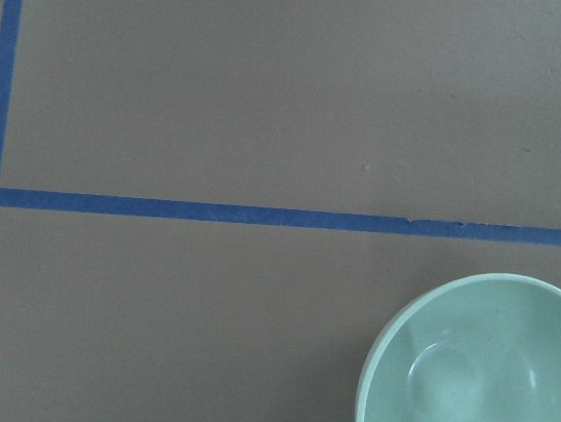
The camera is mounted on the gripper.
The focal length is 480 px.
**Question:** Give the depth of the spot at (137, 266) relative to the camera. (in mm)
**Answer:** 266 millimetres

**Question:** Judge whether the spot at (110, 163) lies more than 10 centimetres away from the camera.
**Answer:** Yes

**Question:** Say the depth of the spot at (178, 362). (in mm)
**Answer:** 263 millimetres

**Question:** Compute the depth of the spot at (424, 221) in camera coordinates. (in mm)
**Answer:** 280 millimetres

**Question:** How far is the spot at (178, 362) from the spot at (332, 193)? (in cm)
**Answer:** 12.7 centimetres

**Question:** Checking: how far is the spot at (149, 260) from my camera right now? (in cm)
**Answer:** 26.6 centimetres

